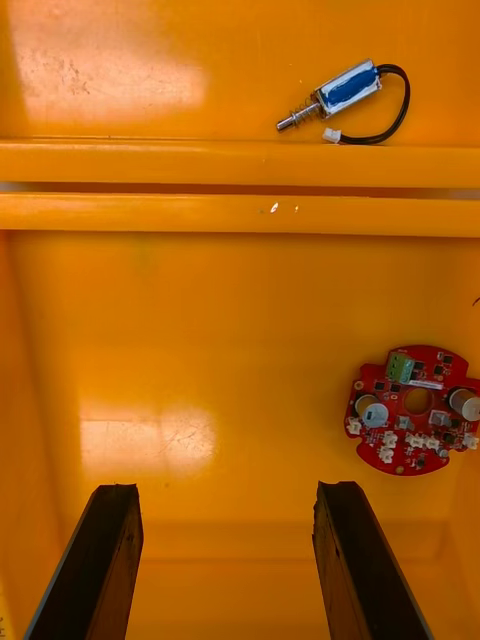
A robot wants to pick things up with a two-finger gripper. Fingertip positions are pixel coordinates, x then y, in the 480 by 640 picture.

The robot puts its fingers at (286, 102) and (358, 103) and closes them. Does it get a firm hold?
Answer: No

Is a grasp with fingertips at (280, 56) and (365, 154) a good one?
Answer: Yes

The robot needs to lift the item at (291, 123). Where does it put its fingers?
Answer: [[308, 66], [336, 137]]

